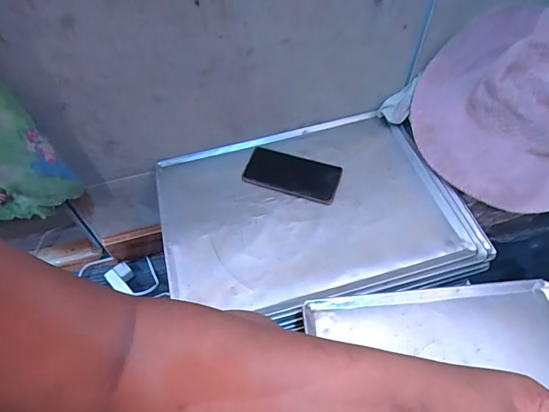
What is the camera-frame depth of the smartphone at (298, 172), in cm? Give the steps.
Edge pixels: (246, 163), (337, 187)
Real span across the line of sight ≈ 16.0 cm
Apparent span = sqrt((337 - 246)^2 + (187 - 163)^2) = 94 px
Focal length ≈ 370 px
Depth = focal length * real span / apparent span = 370 * 16.0 / 94 = 63.0 cm
